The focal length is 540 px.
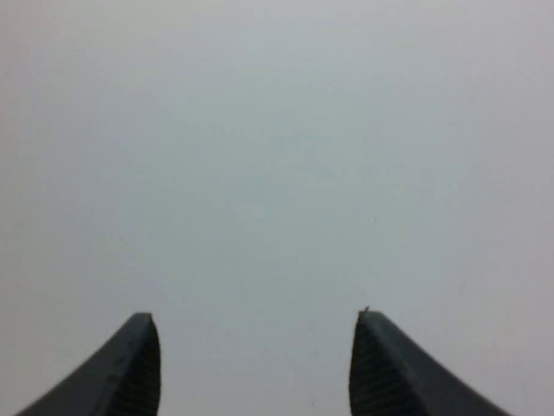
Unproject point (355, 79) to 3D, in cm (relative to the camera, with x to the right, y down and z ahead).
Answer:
(7.2, -11.8, 50.8)

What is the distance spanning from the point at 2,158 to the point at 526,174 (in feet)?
1.600

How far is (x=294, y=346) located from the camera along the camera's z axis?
1.732ft

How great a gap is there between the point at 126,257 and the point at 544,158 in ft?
1.306

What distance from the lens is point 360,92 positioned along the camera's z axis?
50.9 centimetres

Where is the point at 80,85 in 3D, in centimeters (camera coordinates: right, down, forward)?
(-18.4, -11.5, 50.3)

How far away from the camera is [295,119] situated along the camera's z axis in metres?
0.510

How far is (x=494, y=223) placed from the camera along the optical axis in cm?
51.9

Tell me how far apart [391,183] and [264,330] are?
18.5 cm

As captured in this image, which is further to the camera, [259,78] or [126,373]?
[259,78]

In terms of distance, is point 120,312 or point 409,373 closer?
point 409,373

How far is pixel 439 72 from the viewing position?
508 mm

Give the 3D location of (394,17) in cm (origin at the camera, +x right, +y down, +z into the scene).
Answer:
(10.6, -17.2, 50.5)

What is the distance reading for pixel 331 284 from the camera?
0.521 metres

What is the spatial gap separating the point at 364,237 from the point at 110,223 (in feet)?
0.794

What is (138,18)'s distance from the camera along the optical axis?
0.500 meters

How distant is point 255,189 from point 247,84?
0.097 m

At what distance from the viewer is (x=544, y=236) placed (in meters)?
0.519

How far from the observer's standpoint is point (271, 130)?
0.510 m

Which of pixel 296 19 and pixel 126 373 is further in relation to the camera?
pixel 296 19

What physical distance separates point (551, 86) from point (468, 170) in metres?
0.103
